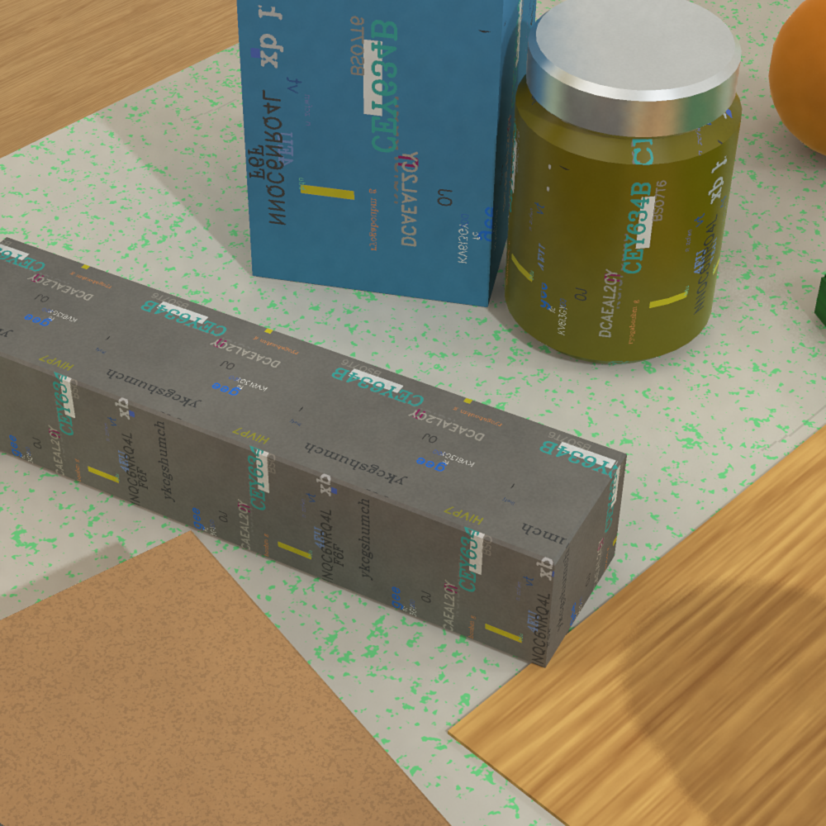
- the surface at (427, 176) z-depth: 526mm
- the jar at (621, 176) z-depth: 484mm
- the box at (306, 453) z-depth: 446mm
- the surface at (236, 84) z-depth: 650mm
